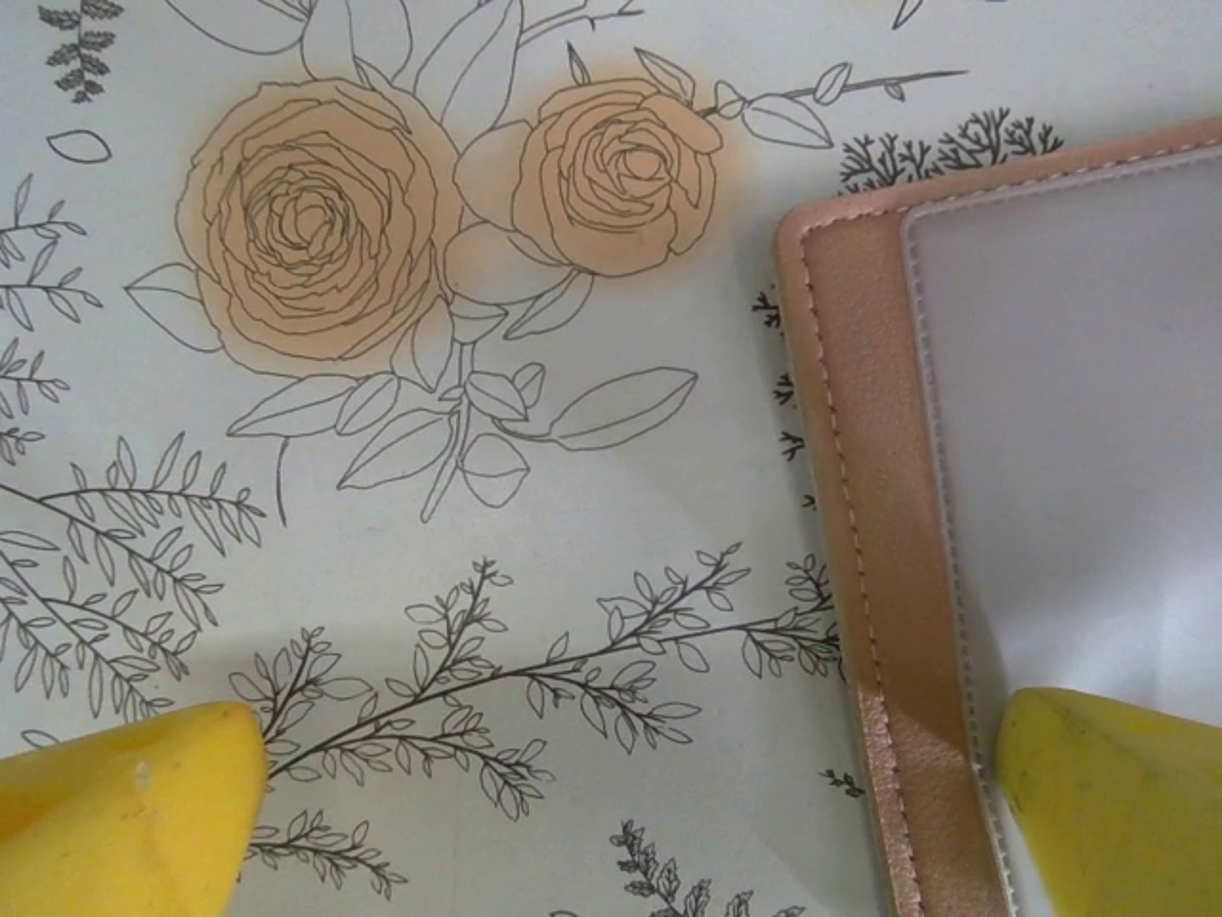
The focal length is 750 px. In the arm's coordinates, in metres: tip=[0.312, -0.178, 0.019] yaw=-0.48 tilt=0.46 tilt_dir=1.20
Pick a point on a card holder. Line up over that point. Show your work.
Card holder: pixel (1003, 329)
Going straight down, the gripper lands at: (634, 715)
Gap right in the picture ≈ 0.047 m
Gap up in the picture ≈ 0.050 m
Picture right, in the arm's axes = (cos(yaw), sin(yaw)) = (cos(-0.48), sin(-0.48)) = (0.887, -0.462)
Picture up, in the arm's axes = (-sin(yaw), cos(yaw)) = (0.462, 0.887)
Move = gap right * picture right + gap up * picture up = 0.047 * (0.887, -0.462) + 0.050 * (0.462, 0.887) = (0.065, 0.023) m
Goal = tip + move = (0.312, -0.178) + (0.065, 0.023) = (0.377, -0.155) m
Distance to move = sqrt(0.065^2 + 0.023^2) = 0.069 m
Already lined up (within 0.02 m)? 0.069 >= 0.02, so no
